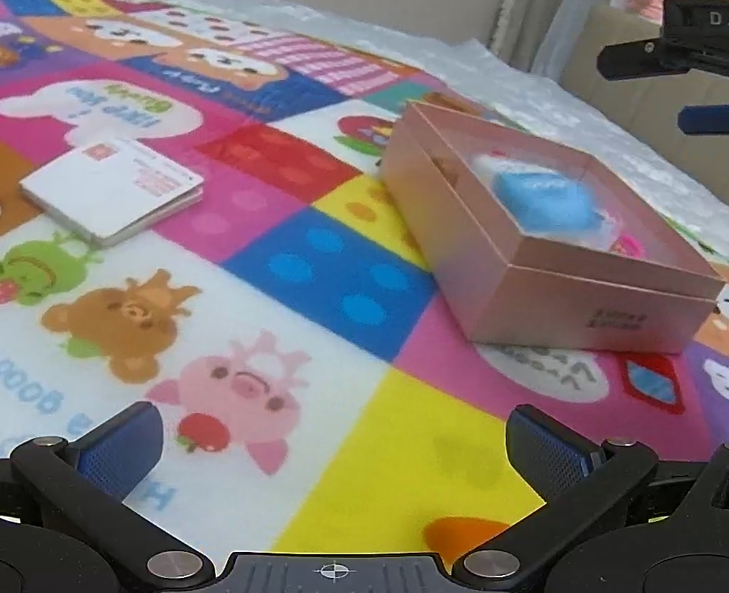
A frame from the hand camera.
<question>How far does the camera sit from point (663, 50)?</question>
<answer>19 centimetres.</answer>
<question>What's the camera-distance offset of point (630, 106) beyond point (303, 91)?</question>
<answer>75 centimetres.</answer>
<question>Say how far point (663, 50) is from point (630, 106).</question>
<answer>135 centimetres.</answer>
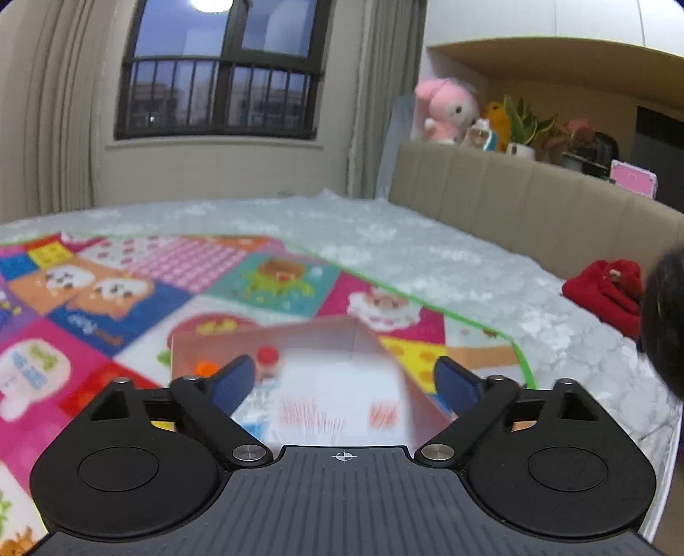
<question>How far does the camera sit from point (327, 153)?</question>
<answer>215 centimetres.</answer>
<question>What's the camera-distance offset of point (529, 219) beyond point (258, 249)?</question>
<answer>27 centimetres.</answer>
<question>Say how far point (258, 249) is from point (75, 324).</question>
<answer>41 centimetres.</answer>
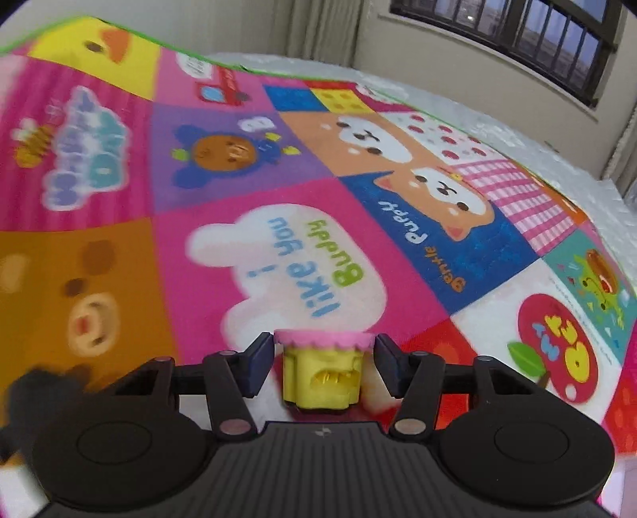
<question>How far does the camera sit from point (346, 345)?</question>
<answer>13 centimetres.</answer>
<question>Say how far point (276, 304) is from point (475, 277).</question>
<answer>18 centimetres.</answer>
